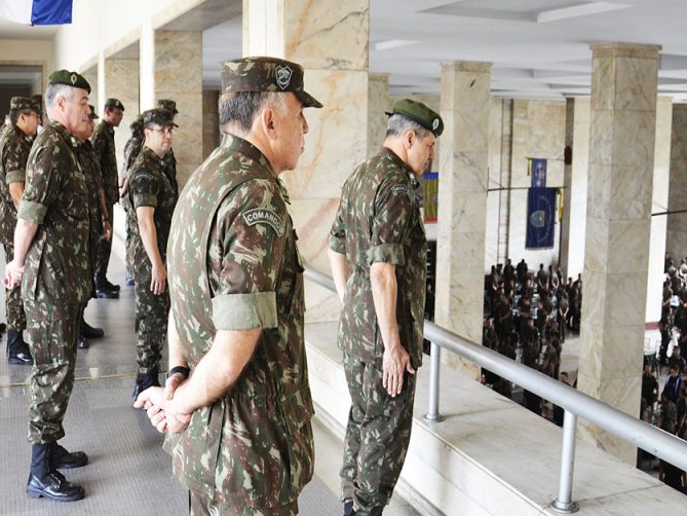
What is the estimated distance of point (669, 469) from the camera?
955 centimetres

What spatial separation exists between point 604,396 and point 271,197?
30.8ft

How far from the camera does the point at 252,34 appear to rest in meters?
5.59

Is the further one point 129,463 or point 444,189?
point 444,189

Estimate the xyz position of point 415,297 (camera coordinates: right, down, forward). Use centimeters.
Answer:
(28, 15, 312)

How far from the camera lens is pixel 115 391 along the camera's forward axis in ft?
16.8

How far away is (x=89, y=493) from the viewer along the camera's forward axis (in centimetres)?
368

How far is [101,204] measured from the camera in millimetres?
5597

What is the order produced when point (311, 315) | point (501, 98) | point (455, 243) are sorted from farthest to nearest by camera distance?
1. point (501, 98)
2. point (455, 243)
3. point (311, 315)

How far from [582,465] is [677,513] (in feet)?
1.47

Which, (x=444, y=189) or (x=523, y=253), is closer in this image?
(x=444, y=189)

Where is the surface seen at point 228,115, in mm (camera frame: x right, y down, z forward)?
(-314, -389, 2130)

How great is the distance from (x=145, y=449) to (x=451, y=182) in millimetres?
9277

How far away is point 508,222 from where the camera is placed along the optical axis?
82.3 ft

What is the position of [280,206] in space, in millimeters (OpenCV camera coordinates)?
(-162, -134, 2029)

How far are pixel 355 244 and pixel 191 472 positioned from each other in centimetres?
129

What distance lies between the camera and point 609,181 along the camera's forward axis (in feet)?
33.7

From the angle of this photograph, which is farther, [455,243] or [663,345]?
[663,345]

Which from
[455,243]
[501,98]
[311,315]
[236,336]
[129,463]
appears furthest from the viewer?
[501,98]

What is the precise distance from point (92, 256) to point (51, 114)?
74 centimetres

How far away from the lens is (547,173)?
25.5 meters

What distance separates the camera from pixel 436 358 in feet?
11.7

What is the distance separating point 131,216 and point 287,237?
4.23 metres
